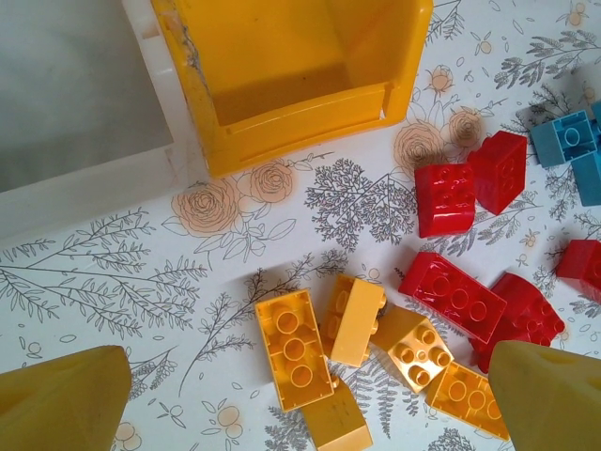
Input: To correct an aim that landed on the blue brick located at (x=562, y=140) when the orange-yellow brick located at (x=349, y=323) was the target, which way in the image should it move, left or right?
A) left
B) right
Output: A
Input: Relative to the blue brick located at (x=562, y=140), is steering to the left a move toward or away from it?
A) toward
B) away from
Output: B
